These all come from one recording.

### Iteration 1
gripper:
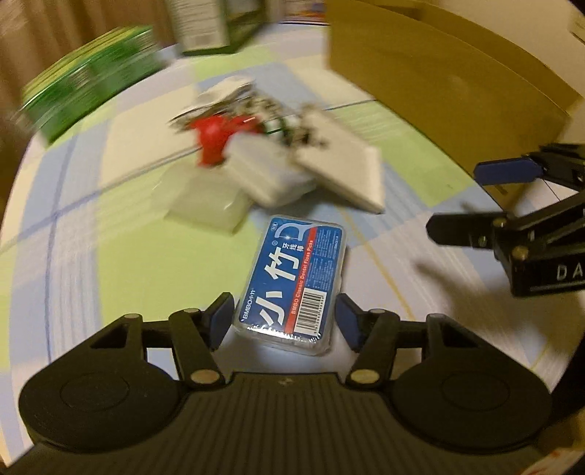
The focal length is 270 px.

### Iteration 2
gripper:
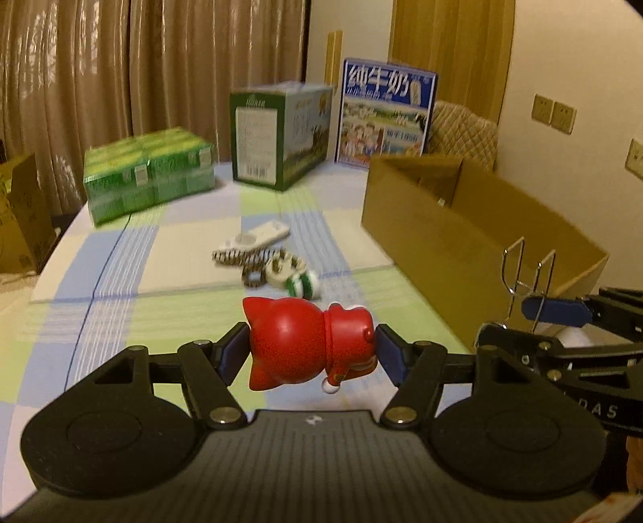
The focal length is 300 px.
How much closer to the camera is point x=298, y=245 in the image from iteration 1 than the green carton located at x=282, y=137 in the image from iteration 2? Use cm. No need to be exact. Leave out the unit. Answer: 36
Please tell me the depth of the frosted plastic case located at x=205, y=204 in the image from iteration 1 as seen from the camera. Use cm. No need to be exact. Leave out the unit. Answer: 22

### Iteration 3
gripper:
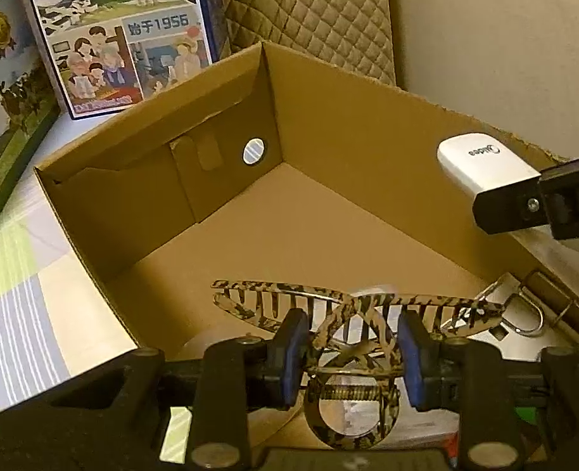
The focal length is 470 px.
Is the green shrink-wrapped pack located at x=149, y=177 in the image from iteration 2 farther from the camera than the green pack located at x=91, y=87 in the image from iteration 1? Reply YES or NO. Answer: YES.
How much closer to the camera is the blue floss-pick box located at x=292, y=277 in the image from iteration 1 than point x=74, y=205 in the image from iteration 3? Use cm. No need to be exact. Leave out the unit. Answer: 17
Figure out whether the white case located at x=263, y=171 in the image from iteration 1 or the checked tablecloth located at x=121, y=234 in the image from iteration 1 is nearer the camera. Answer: white case
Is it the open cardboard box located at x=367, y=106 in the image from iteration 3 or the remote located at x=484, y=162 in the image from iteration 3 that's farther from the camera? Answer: open cardboard box
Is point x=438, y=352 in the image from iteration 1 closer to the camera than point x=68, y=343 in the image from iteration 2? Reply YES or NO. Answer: YES.
